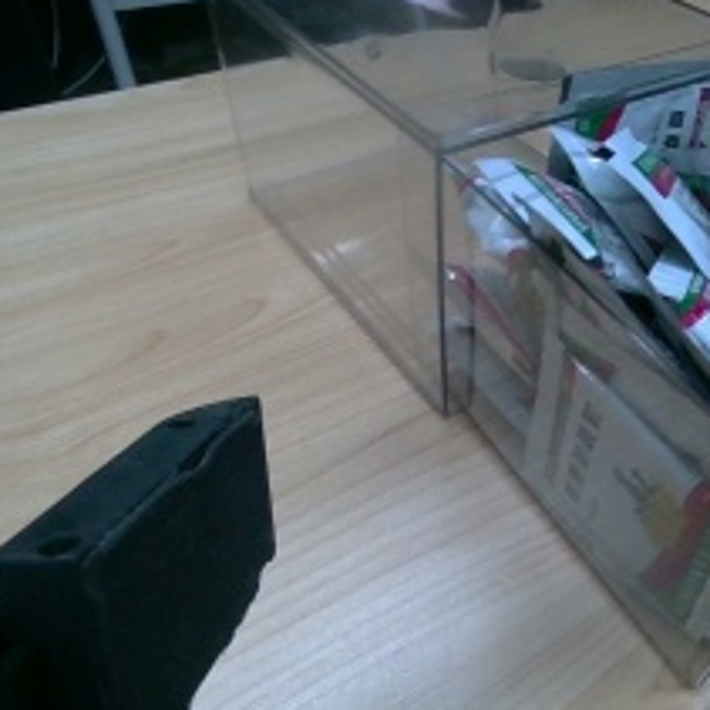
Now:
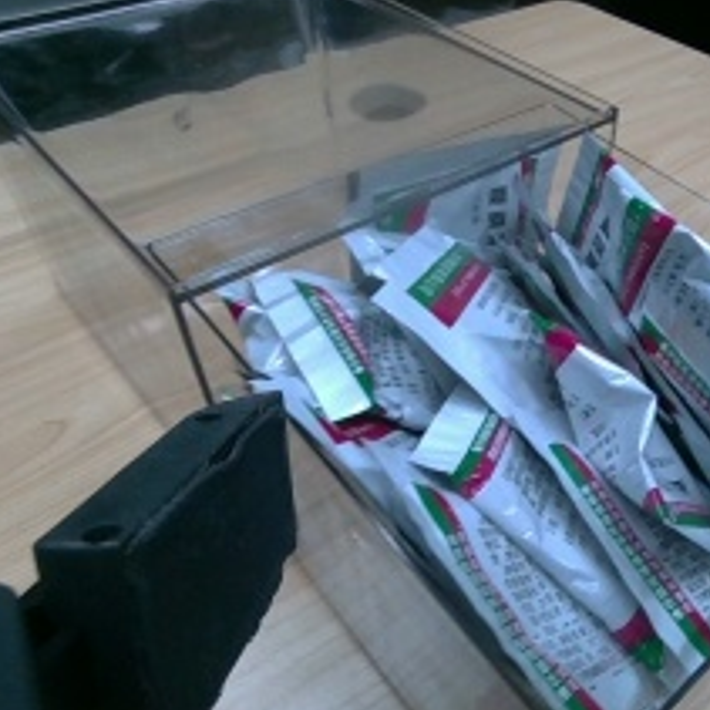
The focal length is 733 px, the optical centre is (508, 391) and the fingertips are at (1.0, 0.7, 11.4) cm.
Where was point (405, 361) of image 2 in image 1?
[608, 238]
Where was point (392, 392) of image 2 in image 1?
[605, 253]
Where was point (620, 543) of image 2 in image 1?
out of view
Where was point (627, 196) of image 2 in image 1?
out of view
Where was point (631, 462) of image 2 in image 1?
out of view
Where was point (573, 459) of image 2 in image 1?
out of view
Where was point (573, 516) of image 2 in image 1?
out of view
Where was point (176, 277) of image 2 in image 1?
[435, 137]
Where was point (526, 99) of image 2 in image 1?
out of view
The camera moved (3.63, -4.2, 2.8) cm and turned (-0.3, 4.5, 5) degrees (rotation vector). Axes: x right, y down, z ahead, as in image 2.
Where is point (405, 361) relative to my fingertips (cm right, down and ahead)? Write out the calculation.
In image 1: (608, 238)
Lens distortion: small
Without the rotation = (608, 238) rotated by (0.3, -4.5, -5) degrees = (536, 229)
Shift in y = 229 − 361 = -132 px
Pixels from centre = 229 − 391 = -162 px
Depth = (focal length × move down − pixels from centre × move ahead) / shift = (733 × (-4.2) − (-162) × 2.8) / (-132) = (-3078.6 − (-453.6)) / (-132) = -2625 / (-132) = 19.9 cm
Right of the camera = (x − centre x) × depth / focal length = (405 − 508) × 19.9 / 733 = -2.8 cm
Down from the camera = (y − centre y) × depth / focal length = (361 − 391) × 19.9 / 733 = -0.8 cm
Offset = (right, down, depth) − fingertips = (-2.8, -0.8, 19.9) − (1.0, 0.7, 11.4) = (-3.8, -1.5, 8.5) cm
Would the fingertips close on that exact spot? no
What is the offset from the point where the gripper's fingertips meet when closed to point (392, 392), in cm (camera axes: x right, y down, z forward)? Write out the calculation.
In image 1: (605, 253)
Lens distortion: small
Without the rotation = (605, 253) rotated by (0.3, -4.5, -5) degrees = (535, 245)
Shift in y = 245 − 392 = -147 px
Pixels from centre = 245 − 391 = -146 px
Depth = (focal length × move down − pixels from centre × move ahead) / shift = (733 × (-4.2) − (-146) × 2.8) / (-147) = (-3078.6 − (-408.8)) / (-147) = -2669.8 / (-147) = 18.2 cm
Right of the camera = (x − centre x) × depth / focal length = (392 − 508) × 18.2 / 733 = -2.9 cm
Down from the camera = (y − centre y) × depth / focal length = (392 − 391) × 18.2 / 733 = 0.0 cm
Offset = (right, down, depth) − fingertips = (-2.9, 0.0, 18.2) − (1.0, 0.7, 11.4) = (-3.9, -0.7, 6.8) cm
Would the fingertips close on that exact spot? no
